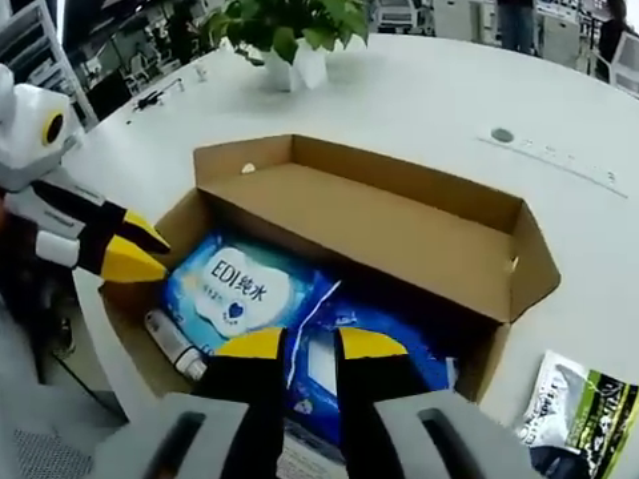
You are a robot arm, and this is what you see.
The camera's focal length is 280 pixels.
pixel [510, 104] camera distance ... 15.8 inches.
pixel [252, 339] depth ... 3.9 inches.
pixel [125, 8] depth value ... 131.7 inches.
pixel [433, 413] distance from lens ... 2.2 inches.
pixel [433, 413] → pixel [125, 8] length ... 285.5 inches.
